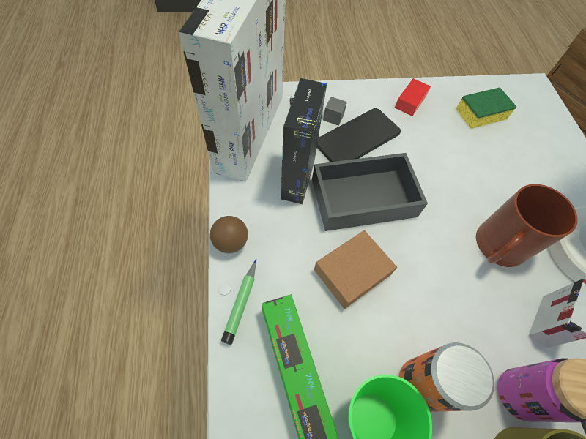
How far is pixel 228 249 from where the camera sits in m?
0.53

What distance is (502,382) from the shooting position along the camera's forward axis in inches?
18.60

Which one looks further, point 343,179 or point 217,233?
point 343,179

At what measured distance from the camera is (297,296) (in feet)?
1.74

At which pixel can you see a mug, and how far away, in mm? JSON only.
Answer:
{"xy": [512, 226], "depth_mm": 505}

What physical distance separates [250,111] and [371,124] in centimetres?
26.4

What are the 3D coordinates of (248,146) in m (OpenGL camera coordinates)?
(-0.071, 0.117, -0.577)

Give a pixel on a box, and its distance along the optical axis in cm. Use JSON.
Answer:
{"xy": [561, 316], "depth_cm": 47.1}

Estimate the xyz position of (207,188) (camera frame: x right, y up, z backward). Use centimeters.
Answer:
(-36.9, 13.5, -155.8)

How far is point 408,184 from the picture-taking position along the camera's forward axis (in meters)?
0.61

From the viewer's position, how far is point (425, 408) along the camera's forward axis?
39.6cm

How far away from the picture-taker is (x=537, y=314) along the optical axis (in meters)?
0.53

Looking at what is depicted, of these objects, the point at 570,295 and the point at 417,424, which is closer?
the point at 417,424

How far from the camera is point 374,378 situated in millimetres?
408

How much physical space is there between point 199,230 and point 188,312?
0.33m

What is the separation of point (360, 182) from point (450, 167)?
0.18 metres

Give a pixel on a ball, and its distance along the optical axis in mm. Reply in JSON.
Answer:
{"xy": [228, 234], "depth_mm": 515}

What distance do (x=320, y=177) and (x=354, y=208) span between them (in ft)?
0.27

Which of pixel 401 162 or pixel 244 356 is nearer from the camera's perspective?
pixel 244 356

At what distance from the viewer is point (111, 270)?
1.36 metres

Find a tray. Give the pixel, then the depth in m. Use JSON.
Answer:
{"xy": [367, 191], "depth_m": 0.623}
